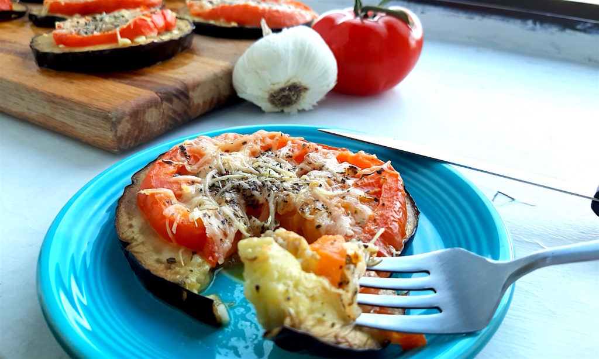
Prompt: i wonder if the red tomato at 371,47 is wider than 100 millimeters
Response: no

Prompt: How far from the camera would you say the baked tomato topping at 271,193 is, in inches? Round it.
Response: 11

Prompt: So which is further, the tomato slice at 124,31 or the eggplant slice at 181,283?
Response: tomato slice

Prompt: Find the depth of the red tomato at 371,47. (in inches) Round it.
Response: 16

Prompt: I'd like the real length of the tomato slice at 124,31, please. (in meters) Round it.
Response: 0.07

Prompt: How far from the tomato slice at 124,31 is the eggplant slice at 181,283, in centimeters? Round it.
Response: 21

